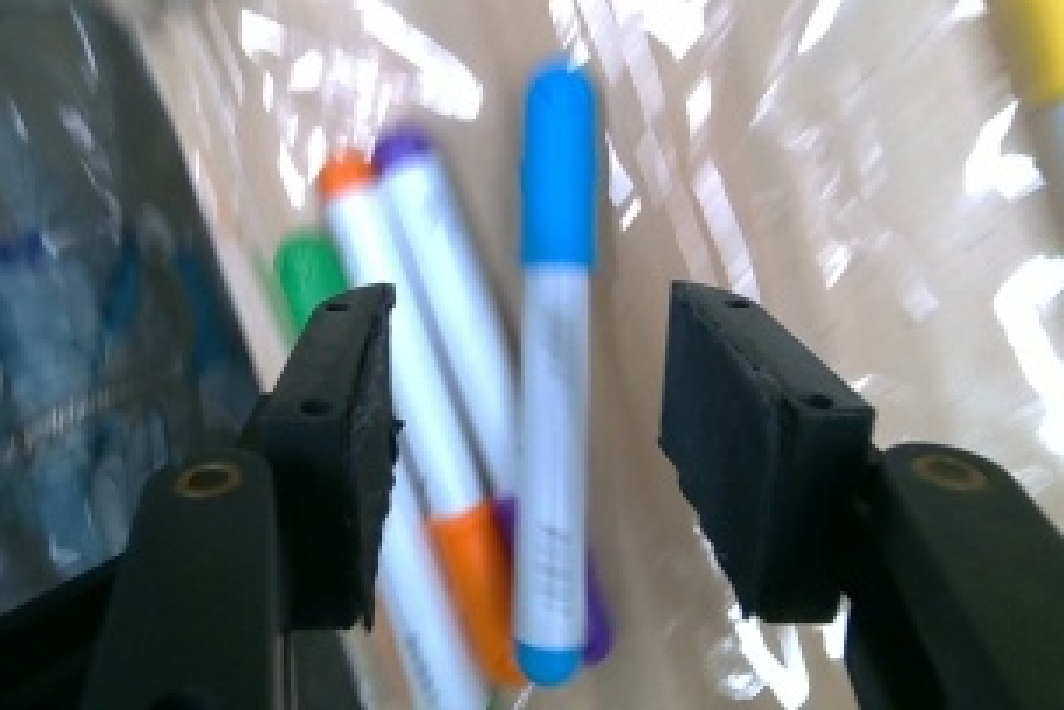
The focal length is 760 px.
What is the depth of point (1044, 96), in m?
0.158
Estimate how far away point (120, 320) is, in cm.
21.4
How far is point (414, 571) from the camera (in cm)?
18.3
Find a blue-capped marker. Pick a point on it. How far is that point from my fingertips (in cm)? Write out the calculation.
Where the fingertips would meet: pixel (524, 334), depth: about 11.2 cm
Blue-capped marker: pixel (561, 155), depth: about 16.9 cm
Ahead = object depth - fingertip depth = 16.9 - 11.2 = 5.7 cm
Right of the fingertips: about 1.3 cm
Down from the fingertips: about -3.6 cm
Straight-line distance = sqrt(ahead^2 + right^2 + down^2) = sqrt(5.7^2 + 1.3^2 + (-3.6)^2) = 6.9 cm
